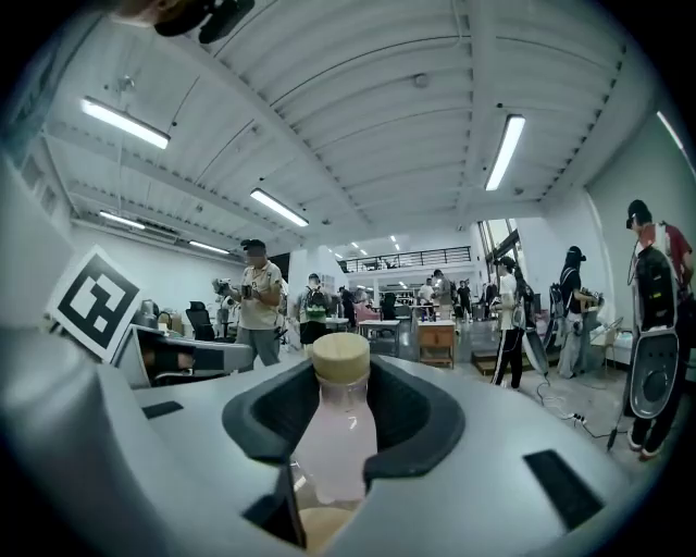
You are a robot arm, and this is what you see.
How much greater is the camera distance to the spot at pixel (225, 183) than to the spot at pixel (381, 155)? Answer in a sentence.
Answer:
Taking the spot at pixel (381, 155) as the reference, the spot at pixel (225, 183) is farther away by 0.27 meters.
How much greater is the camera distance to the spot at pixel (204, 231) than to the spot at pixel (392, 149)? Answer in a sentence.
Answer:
Taking the spot at pixel (392, 149) as the reference, the spot at pixel (204, 231) is farther away by 1.70 meters.
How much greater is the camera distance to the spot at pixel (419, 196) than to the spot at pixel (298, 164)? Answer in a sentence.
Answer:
Taking the spot at pixel (298, 164) as the reference, the spot at pixel (419, 196) is farther away by 0.64 meters.
